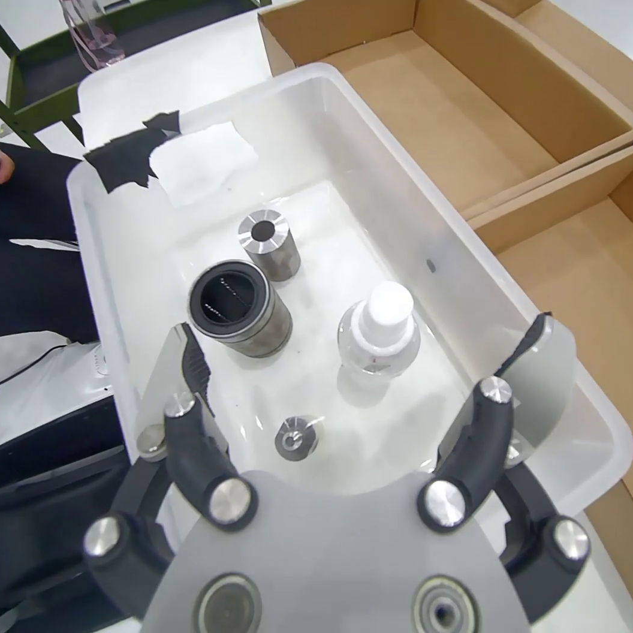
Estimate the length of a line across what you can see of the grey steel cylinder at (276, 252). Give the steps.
Physical span ≈ 5.8 cm
Edge pixels: (251, 214), (292, 275)
Apparent span = √((292 - 251)² + (275 - 214)²) = 73 px
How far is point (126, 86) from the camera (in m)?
0.359
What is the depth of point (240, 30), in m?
0.391
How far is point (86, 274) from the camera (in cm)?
15.1
